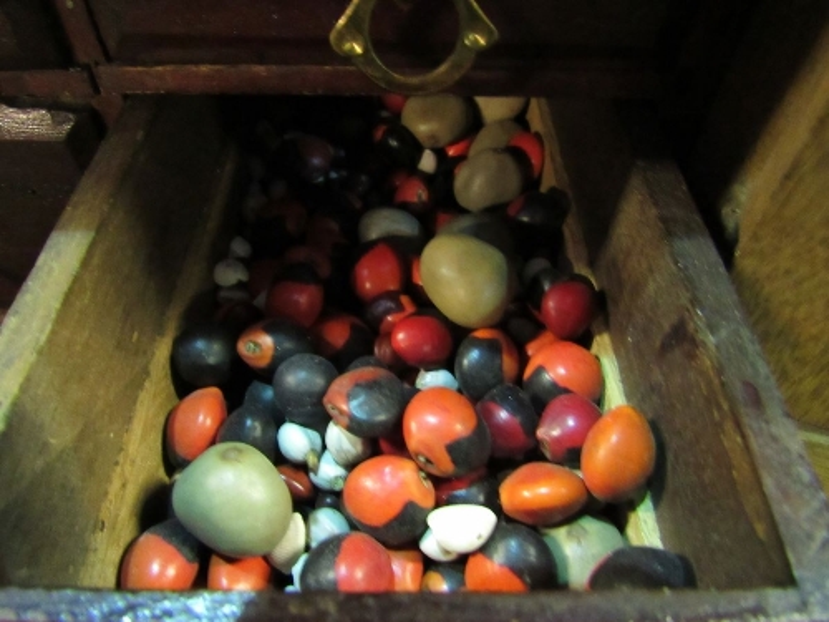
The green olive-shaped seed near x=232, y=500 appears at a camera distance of 19cm.
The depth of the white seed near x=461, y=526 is 20cm.
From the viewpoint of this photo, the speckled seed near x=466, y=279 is 23cm away.
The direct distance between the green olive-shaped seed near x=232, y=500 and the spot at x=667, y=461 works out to 8cm.
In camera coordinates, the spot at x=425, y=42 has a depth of 22cm.
